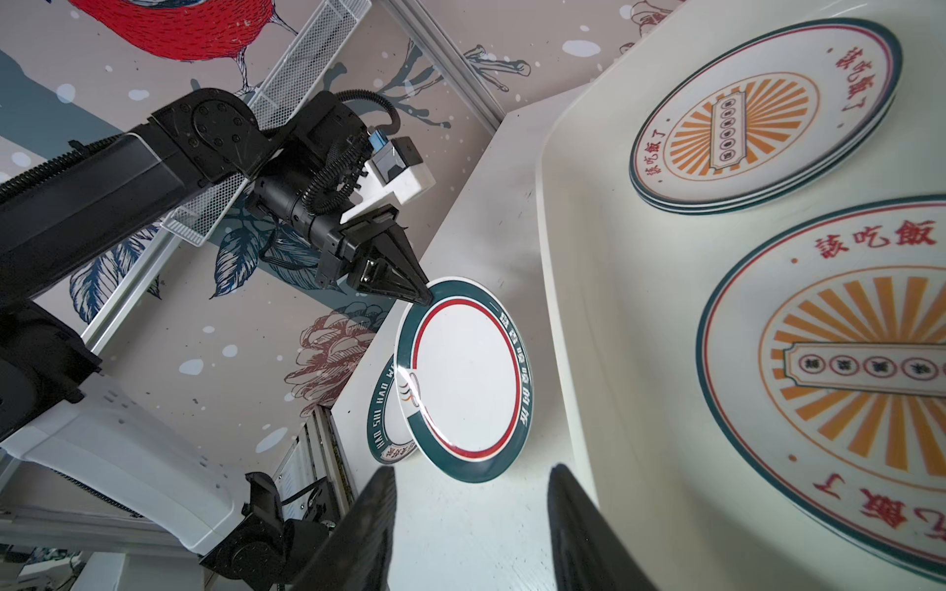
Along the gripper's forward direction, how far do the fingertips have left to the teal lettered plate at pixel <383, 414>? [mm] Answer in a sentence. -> The remaining forward travel before the fingers are even with the teal lettered plate at pixel <383, 414> is 311 millimetres.
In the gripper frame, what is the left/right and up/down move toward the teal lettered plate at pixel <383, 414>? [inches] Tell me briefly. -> Move the gripper 5.1 inches left and 11.7 inches down.
